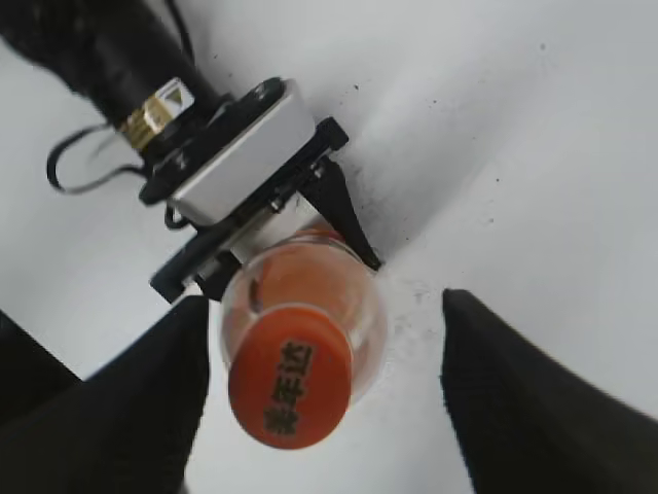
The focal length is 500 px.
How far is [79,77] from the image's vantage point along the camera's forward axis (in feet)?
0.85

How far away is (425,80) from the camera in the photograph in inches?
13.68

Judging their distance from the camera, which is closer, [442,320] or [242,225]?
[242,225]

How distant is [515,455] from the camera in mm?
79

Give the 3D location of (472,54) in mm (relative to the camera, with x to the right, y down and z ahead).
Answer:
(96, -118, 345)

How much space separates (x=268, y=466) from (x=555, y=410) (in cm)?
33.2

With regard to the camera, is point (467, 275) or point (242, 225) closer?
point (242, 225)

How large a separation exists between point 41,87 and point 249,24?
0.15 meters

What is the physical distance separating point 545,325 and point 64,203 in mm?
347

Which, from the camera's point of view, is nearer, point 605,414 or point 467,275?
point 605,414

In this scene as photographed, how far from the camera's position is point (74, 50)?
0.825 feet

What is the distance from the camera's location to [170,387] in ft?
0.31

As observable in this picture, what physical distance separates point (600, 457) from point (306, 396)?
64mm

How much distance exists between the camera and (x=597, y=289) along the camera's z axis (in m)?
0.35

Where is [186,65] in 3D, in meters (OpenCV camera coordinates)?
(-0.077, -0.087, 0.271)

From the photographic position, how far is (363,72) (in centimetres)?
34.9

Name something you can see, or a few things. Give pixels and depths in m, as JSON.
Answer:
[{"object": "cap", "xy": [290, 380], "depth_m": 0.112}]

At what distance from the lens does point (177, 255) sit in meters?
0.30
